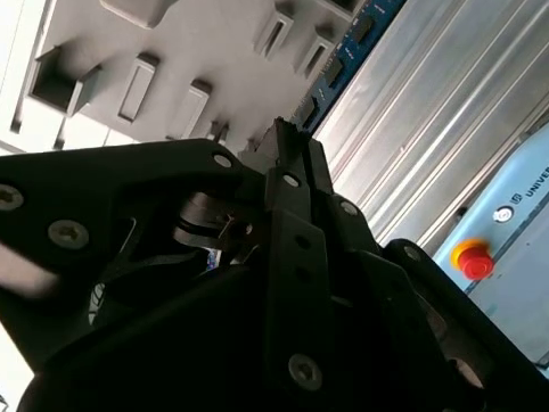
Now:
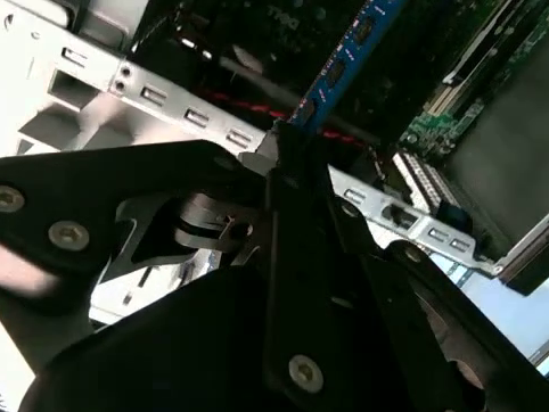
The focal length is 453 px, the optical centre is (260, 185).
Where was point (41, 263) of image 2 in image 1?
on the gripper
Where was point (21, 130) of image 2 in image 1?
out of view
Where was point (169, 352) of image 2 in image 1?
on the gripper
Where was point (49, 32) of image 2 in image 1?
out of view
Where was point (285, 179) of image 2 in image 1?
moved
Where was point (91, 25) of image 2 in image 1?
out of view
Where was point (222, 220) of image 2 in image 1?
moved
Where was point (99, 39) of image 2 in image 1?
out of view
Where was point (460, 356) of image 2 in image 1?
on the gripper
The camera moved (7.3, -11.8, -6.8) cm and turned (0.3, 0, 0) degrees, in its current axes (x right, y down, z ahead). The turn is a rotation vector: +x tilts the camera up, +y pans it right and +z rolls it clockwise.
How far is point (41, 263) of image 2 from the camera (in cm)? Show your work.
In image 1: it moves with the camera, so can't triangulate
Depth ≈ 6.9 cm
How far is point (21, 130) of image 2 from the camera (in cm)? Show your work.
In image 1: out of view, so can't triangulate
Depth ≈ 35.6 cm
